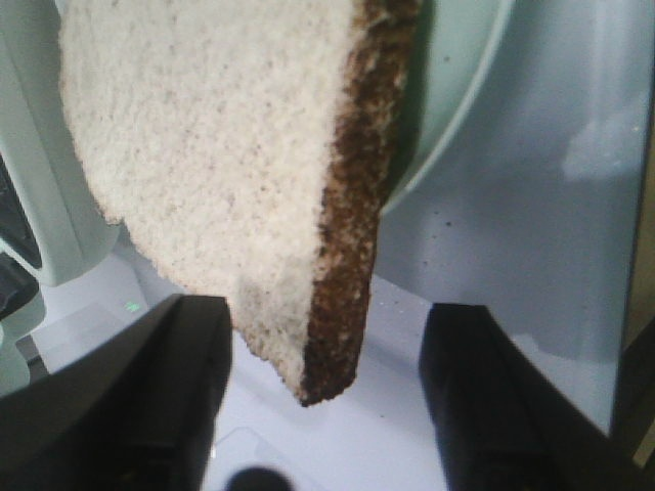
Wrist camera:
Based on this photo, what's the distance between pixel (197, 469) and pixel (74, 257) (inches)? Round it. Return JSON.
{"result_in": 6}

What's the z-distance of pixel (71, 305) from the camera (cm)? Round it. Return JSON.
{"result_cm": 49}

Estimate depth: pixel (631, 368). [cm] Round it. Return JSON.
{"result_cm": 12}

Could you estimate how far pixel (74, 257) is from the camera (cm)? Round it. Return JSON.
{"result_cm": 22}

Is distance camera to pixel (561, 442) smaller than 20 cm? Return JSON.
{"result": true}

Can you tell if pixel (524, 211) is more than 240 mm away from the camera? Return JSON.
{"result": false}

